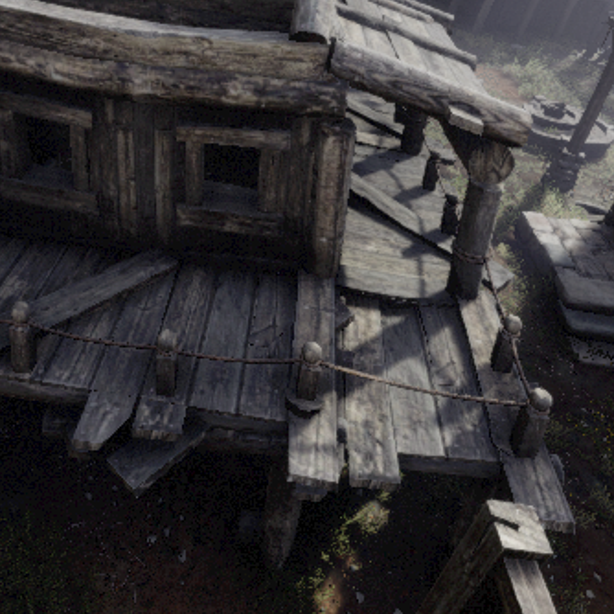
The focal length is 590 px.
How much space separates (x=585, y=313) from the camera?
13313 mm

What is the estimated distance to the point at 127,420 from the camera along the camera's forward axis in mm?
6004

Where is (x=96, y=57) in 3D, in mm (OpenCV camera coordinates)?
(-2409, -2849, 6140)

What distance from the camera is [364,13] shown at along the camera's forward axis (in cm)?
810

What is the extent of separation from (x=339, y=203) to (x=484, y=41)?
2511 centimetres

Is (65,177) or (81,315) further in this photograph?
(65,177)

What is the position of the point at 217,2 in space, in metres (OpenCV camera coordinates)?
(-1.31, -4.49, 8.02)

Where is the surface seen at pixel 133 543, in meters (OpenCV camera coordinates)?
(-2.32, 3.02, 7.96)

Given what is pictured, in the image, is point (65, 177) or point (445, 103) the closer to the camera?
point (445, 103)

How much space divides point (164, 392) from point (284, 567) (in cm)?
313

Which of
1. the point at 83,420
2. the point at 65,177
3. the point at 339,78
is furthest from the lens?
the point at 65,177

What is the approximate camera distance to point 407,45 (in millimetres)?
7956

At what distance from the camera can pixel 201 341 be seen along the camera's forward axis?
22.7ft

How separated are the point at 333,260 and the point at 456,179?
987 centimetres

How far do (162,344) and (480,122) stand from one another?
166 inches

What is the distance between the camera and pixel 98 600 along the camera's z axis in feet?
24.2

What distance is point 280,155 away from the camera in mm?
6963

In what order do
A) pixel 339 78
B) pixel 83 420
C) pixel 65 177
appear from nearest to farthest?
pixel 83 420
pixel 339 78
pixel 65 177

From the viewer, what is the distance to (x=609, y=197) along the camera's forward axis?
18727 millimetres

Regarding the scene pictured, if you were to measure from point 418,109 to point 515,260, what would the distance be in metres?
9.00

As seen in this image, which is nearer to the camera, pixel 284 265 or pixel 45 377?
pixel 45 377

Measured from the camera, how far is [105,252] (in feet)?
25.2

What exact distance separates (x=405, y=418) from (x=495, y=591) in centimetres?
292
